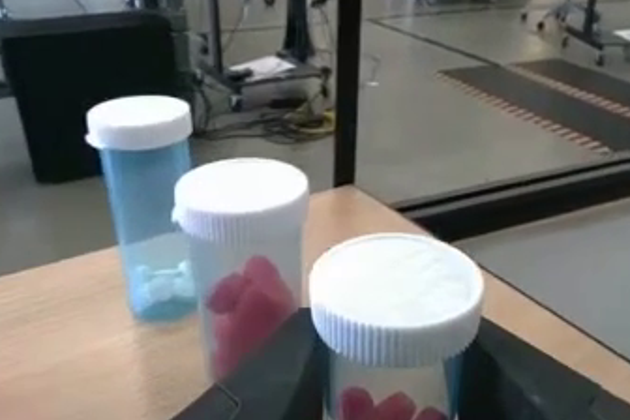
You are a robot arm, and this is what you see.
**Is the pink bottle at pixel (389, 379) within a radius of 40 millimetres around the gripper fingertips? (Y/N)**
Y

